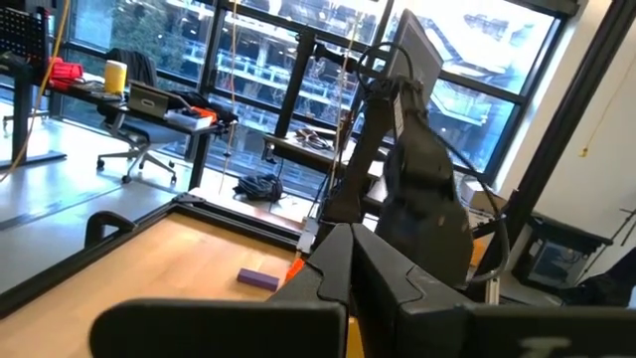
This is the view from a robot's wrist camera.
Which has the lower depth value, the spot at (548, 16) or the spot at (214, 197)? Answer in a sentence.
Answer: Out of the spot at (548, 16) and the spot at (214, 197), closest to the camera is the spot at (214, 197).
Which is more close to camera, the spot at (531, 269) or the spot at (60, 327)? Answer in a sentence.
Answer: Between the spot at (531, 269) and the spot at (60, 327), the one that comes first in depth is the spot at (60, 327).
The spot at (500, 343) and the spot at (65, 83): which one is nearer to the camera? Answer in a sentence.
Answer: Between the spot at (500, 343) and the spot at (65, 83), the one that comes first in depth is the spot at (500, 343).
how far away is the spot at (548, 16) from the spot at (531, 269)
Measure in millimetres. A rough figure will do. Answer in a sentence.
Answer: The distance separating the spot at (531, 269) and the spot at (548, 16) is roughly 2435 mm.
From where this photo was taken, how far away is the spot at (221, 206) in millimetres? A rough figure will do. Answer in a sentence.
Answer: The estimated depth of the spot at (221, 206) from the camera is 825 mm.
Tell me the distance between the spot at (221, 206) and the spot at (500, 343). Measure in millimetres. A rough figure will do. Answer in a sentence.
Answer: In the real scene, the spot at (221, 206) and the spot at (500, 343) are separated by 838 mm, point to point.
